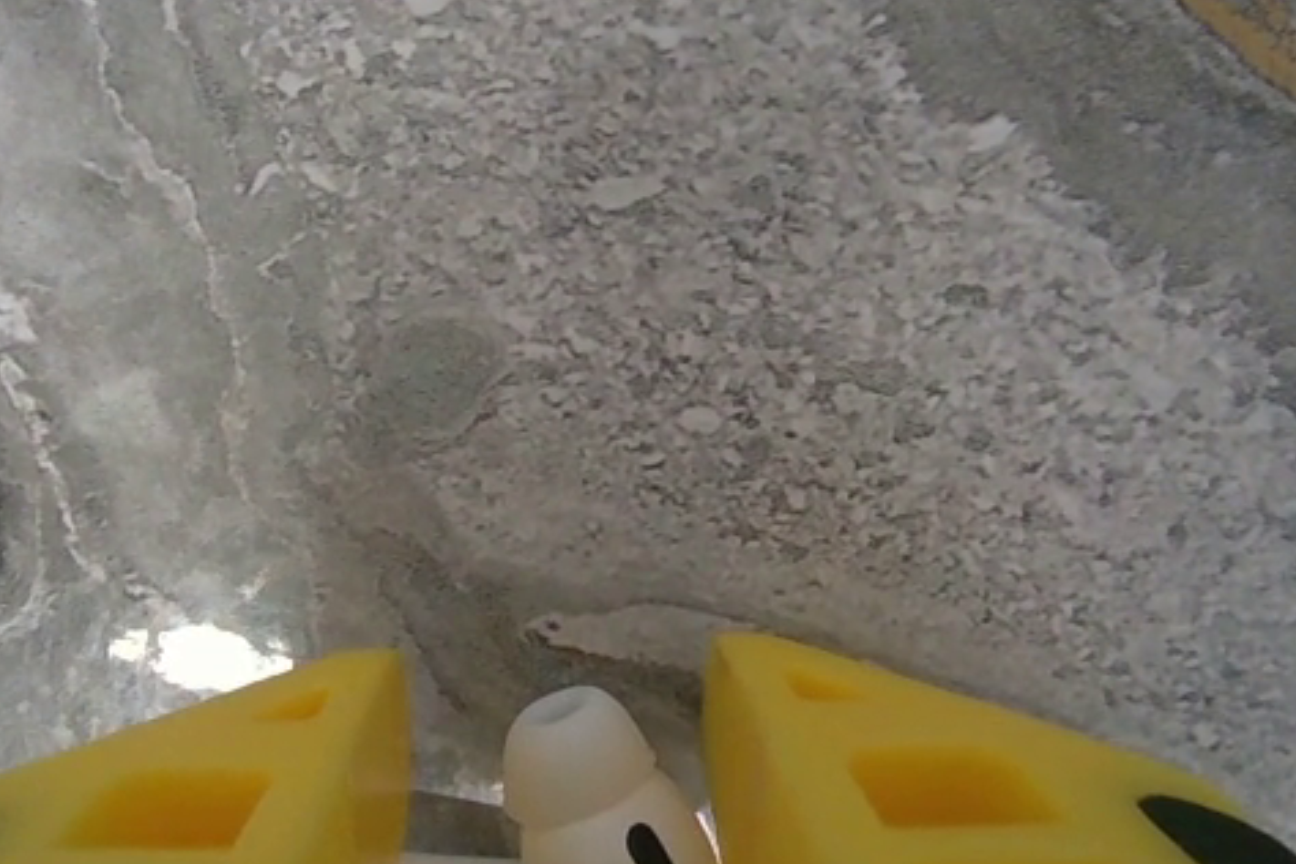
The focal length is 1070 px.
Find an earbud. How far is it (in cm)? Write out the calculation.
Position in the image: (597, 813)
Endpoints: (520, 850), (688, 800)
Apparent size = √((688 - 520)² + (850 - 800)²) = 175 px
Real size ≈ 1.5 cm
Distance = focal length · real size / apparent size = 1070 · 1.5 / 175 = 9.2 cm
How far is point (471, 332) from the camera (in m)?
0.09
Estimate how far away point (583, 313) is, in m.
0.09
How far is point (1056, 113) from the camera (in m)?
0.08
